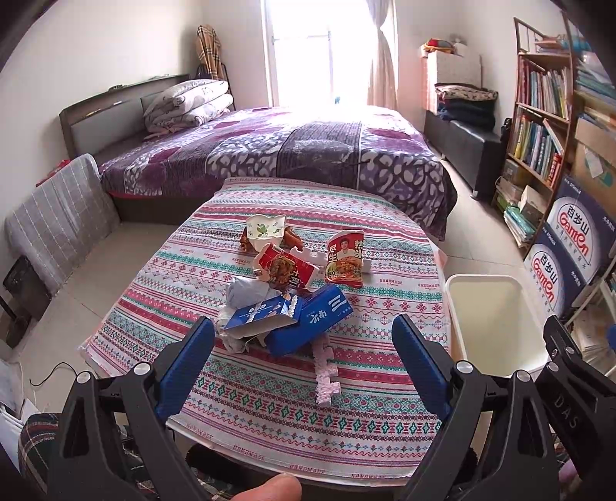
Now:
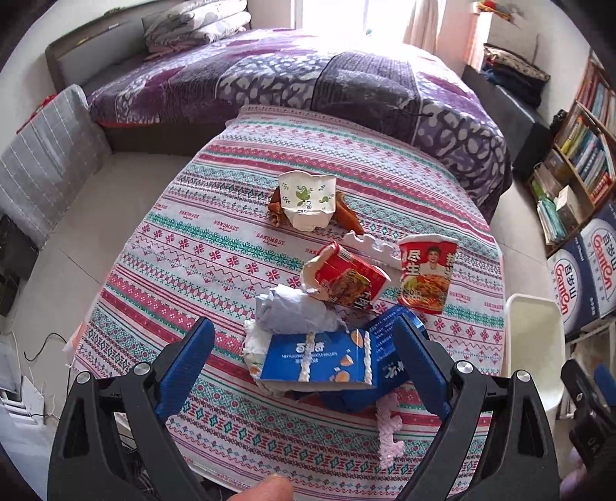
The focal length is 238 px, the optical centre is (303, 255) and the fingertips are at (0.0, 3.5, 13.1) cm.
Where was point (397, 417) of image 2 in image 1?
[332, 364]
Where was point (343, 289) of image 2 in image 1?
[277, 269]
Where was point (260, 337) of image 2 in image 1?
[228, 311]
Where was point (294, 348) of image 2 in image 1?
[247, 311]
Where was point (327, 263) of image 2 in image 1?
[265, 254]
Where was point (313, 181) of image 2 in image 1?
[269, 221]
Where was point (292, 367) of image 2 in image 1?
[244, 320]
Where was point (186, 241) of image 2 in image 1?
[184, 266]
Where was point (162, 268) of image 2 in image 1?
[166, 282]
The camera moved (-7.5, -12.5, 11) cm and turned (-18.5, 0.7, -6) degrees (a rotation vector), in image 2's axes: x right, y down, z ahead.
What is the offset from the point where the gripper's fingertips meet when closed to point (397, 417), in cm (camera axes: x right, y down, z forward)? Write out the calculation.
Same point in image 1: (332, 364)
Lens distortion: too large to triangulate
Estimated depth ≈ 19.2 cm
Right of the camera ≈ 9.9 cm
Down from the camera ≈ 17.0 cm
From the fingertips = (right, down, depth) − fingertips = (9.9, 17.0, 19.2) − (0.0, 3.5, 13.1) = (9.9, 13.5, 6.1) cm
Is that point where the fingertips would close? no
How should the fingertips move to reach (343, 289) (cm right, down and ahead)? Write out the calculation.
Same point in image 1: (277, 269)
Lens distortion: small
Without the rotation = (277, 269) rotated by (18.5, -0.7, 6) degrees = (276, 188)
Parallax in y = 188 − 289 = -101 px
Pixels from centre = 188 − 255 = -67 px
Depth = (focal length × move down − pixels from centre × move ahead) ÷ parallax = (238 × (-12.5) − (-67) × 11) ÷ (-101) = (-2975 − (-737)) ÷ (-101) = -2238 ÷ (-101) = 22.2 cm
Right of the camera = (x − centre x) × depth ÷ focal length = (343 − 303) × 22.2 ÷ 238 = 3.7 cm
Down from the camera = (y − centre y) × depth ÷ focal length = (289 − 255) × 22.2 ÷ 238 = 3.2 cm
From the fingertips = (right, down, depth) − fingertips = (3.7, 3.2, 22.2) − (0.0, 3.5, 13.1) = (3.7, -0.3, 9.1) cm
Is that point where the fingertips would close? no
